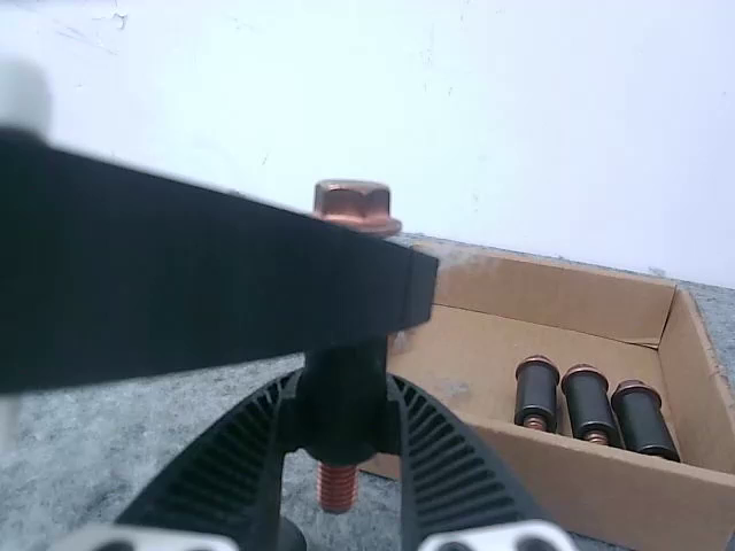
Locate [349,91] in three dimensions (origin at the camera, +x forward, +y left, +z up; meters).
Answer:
(0.453, 0.025, 0.162)

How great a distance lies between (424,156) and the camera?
450 millimetres

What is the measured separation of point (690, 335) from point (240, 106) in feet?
1.380

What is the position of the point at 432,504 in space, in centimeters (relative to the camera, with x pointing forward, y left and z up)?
(8.4, -0.9, -3.7)

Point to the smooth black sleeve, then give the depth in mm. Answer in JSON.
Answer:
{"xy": [341, 401], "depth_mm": 114}

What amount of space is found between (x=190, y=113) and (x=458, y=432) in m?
0.507

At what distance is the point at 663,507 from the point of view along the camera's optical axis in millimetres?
182

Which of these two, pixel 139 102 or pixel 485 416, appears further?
pixel 139 102

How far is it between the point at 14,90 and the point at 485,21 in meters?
0.550

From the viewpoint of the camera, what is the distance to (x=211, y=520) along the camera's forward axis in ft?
0.259

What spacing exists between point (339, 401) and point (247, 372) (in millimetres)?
181

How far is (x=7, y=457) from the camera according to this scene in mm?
223

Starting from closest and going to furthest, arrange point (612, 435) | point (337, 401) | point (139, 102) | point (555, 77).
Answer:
point (337, 401)
point (612, 435)
point (555, 77)
point (139, 102)

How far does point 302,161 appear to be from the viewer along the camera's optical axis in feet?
1.622

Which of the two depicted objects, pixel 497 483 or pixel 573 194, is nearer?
pixel 497 483

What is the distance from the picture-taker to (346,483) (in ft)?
0.419

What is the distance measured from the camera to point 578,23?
373mm

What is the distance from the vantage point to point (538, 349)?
1.016 ft
